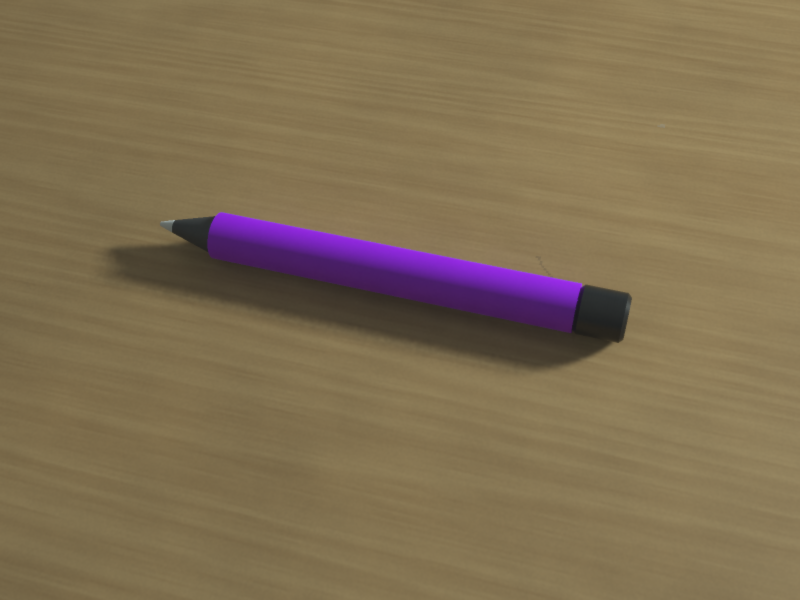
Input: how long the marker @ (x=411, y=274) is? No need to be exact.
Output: Approximately 12 cm
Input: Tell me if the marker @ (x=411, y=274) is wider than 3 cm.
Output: Nope
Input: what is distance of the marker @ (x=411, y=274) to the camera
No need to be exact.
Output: Approximately 25 cm
